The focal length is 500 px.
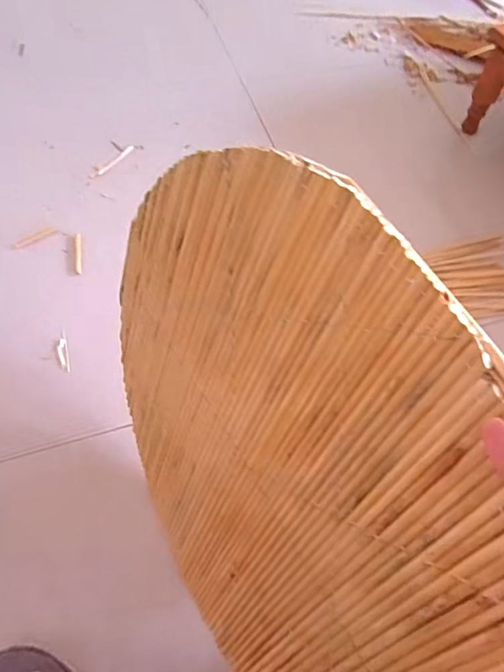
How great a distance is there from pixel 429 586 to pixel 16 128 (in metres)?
1.231

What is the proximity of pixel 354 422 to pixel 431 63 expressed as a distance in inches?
49.75

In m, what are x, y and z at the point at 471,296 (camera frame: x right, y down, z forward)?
(0.430, -0.077, 0.961)

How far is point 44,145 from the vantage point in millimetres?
1118

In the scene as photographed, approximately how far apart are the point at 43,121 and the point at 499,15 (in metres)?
1.282

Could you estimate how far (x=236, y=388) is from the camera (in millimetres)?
481

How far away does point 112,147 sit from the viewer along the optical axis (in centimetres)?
110.7

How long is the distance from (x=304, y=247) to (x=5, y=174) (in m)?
0.923

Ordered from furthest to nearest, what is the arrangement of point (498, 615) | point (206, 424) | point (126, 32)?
point (126, 32), point (206, 424), point (498, 615)

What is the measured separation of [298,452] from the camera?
41.9 cm

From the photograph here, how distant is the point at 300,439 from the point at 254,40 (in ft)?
4.350

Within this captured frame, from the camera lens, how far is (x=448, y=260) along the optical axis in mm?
1007

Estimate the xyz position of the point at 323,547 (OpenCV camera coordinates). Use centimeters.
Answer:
(5.9, 17.3, 41.2)

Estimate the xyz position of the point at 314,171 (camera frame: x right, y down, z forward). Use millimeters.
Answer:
(44, -115, 346)

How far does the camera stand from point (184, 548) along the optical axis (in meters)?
0.649

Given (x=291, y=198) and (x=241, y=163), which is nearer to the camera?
(x=291, y=198)

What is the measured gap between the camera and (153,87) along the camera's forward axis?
4.058 feet

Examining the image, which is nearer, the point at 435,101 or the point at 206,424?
the point at 206,424

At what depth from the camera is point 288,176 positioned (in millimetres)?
365

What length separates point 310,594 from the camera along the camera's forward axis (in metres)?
0.436

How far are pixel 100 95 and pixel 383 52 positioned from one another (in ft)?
2.424

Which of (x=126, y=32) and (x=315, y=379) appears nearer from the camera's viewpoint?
(x=315, y=379)

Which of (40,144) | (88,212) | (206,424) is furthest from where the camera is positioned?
(40,144)
